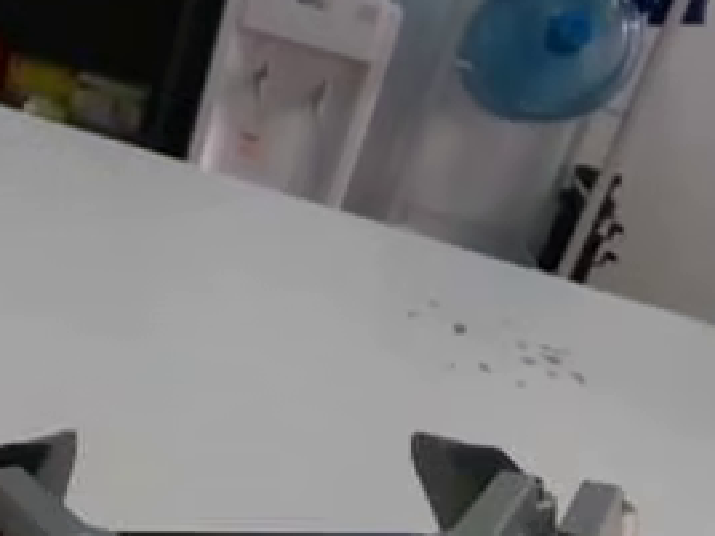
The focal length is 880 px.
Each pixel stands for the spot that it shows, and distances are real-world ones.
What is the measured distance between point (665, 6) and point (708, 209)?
2.061 ft

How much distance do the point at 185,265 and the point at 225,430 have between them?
15.6cm

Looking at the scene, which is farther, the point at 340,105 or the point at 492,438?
the point at 340,105

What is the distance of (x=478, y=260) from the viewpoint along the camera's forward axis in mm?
662

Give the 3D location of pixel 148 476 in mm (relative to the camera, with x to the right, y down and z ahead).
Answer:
(-77, 76, 314)

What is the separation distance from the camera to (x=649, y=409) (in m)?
0.519

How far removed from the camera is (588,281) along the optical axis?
6.925 feet

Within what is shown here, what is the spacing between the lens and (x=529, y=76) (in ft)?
4.914

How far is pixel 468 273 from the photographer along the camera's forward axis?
629 millimetres

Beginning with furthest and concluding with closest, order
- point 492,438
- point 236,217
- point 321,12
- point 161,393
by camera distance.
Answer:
1. point 321,12
2. point 236,217
3. point 492,438
4. point 161,393

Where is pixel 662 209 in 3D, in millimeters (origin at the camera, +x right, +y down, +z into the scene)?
(651, -130, 2040)

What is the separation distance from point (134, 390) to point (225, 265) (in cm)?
15.9

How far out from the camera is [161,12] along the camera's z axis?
1824mm

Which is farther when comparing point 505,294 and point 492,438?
point 505,294

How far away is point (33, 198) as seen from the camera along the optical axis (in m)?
0.501

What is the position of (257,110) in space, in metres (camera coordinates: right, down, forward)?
(-0.186, -0.287, 1.584)

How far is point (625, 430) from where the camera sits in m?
0.484

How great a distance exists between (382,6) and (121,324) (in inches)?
47.45

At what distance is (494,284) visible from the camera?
0.629m

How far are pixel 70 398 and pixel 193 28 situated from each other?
1.429 m

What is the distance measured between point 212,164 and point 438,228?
640mm

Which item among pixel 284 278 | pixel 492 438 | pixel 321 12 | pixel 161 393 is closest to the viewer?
pixel 161 393

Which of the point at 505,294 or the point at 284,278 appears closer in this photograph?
the point at 284,278
